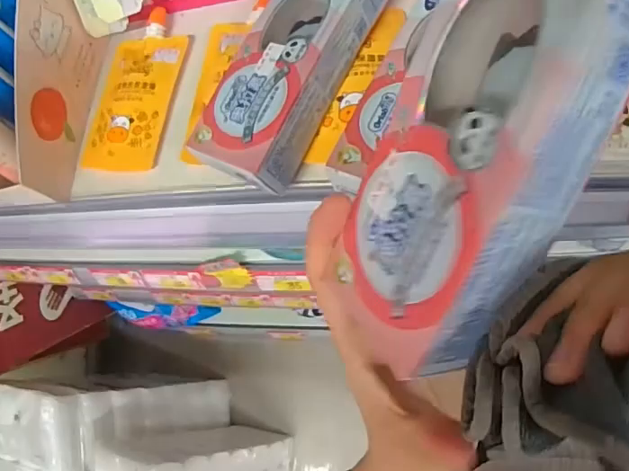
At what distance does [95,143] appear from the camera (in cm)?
39.8

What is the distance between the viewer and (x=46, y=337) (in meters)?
1.162

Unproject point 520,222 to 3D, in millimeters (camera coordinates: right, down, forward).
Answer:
(58, -3, 150)

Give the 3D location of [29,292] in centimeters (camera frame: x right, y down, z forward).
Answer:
(-64.5, 12.9, 111.9)

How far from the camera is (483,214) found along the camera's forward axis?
14.5 cm

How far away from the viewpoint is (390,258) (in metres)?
0.176

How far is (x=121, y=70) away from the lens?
40.8cm

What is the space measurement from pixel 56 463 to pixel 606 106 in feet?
3.553

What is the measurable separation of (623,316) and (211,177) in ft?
0.937

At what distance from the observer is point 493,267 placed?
0.509 feet

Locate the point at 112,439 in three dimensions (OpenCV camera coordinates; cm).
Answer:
(-44.0, 42.3, 106.0)

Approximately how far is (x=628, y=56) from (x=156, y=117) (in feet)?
1.068

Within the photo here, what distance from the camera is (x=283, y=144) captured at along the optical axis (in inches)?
12.05

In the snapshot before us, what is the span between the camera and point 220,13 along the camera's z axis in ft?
1.328

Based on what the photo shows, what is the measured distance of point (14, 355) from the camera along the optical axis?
3.519ft
